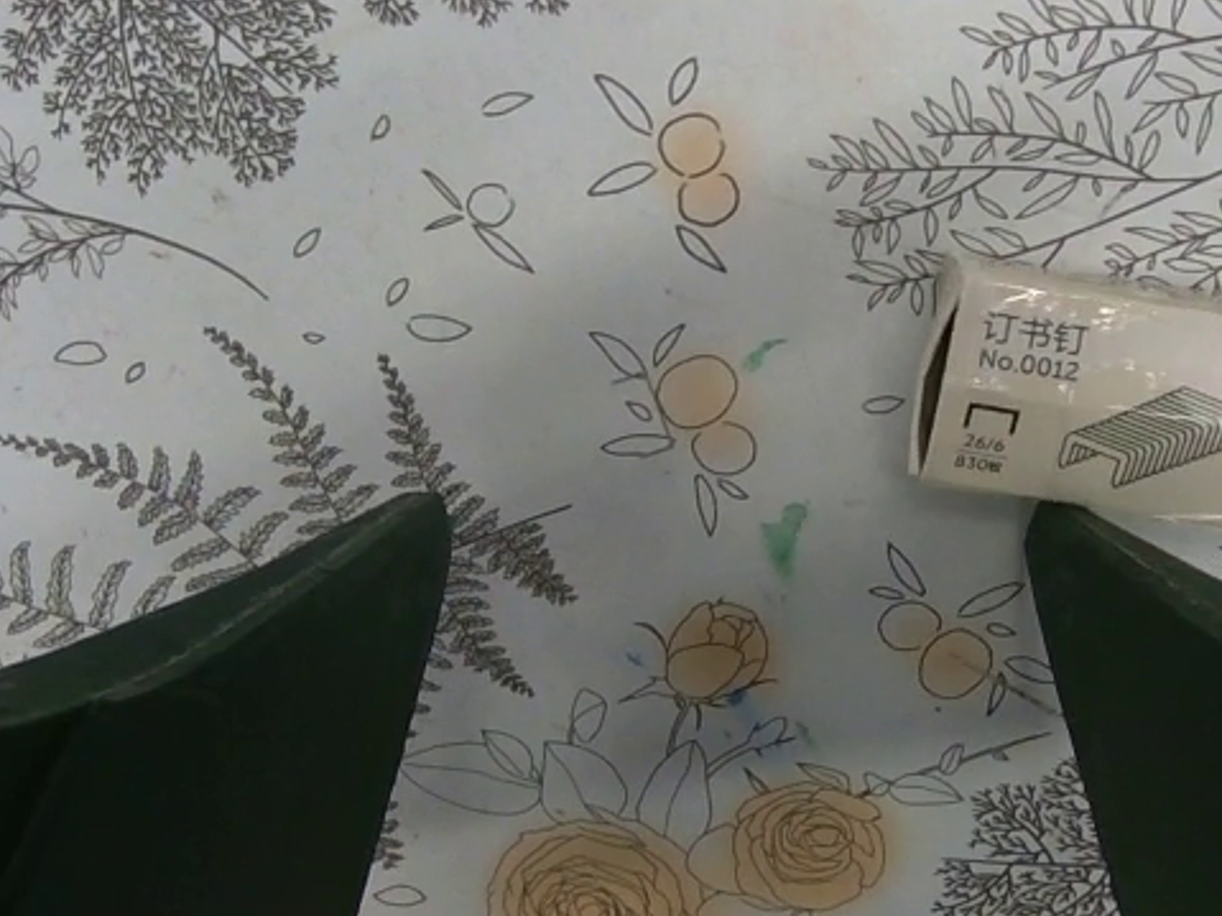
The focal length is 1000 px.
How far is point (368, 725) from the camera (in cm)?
12.0
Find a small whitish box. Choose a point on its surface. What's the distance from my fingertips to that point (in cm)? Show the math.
Where the fingertips would meet: pixel (738, 523), depth ≈ 14.9 cm
Small whitish box: pixel (1077, 391), depth ≈ 13.0 cm
Forward = object depth - fingertip depth = 13.0 - 14.9 = -1.9 cm
Right of the fingertips ≈ 4.4 cm
Down from the fingertips ≈ -1.9 cm
Distance = √(forward² + right² + down²) = √((-1.9)² + 4.4² + (-1.9)²) = 5.2 cm
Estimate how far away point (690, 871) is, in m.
0.175
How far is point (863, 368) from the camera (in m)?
0.151
